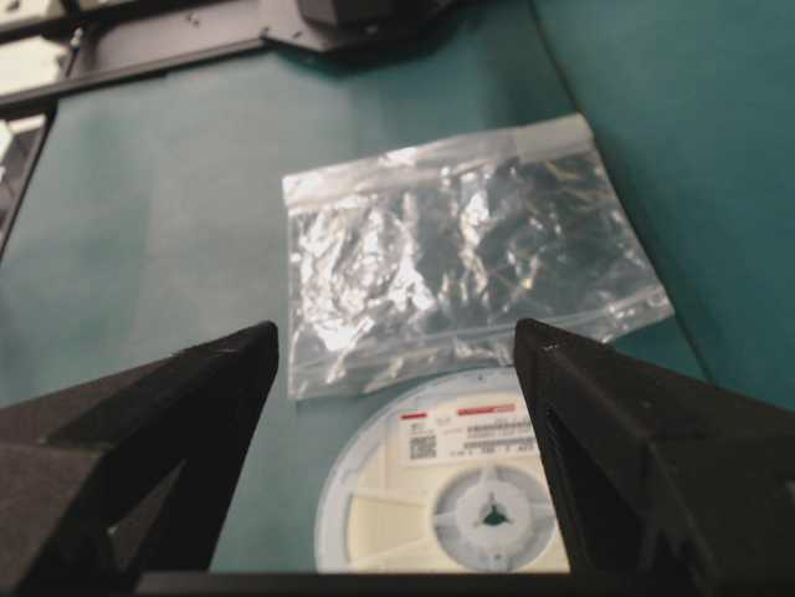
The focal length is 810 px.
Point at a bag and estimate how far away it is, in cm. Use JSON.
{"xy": [460, 261], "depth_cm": 49.8}
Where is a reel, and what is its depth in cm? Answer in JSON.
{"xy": [460, 496], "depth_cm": 38.9}
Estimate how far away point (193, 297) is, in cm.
52.8
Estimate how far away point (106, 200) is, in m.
0.621
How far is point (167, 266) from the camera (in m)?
0.554
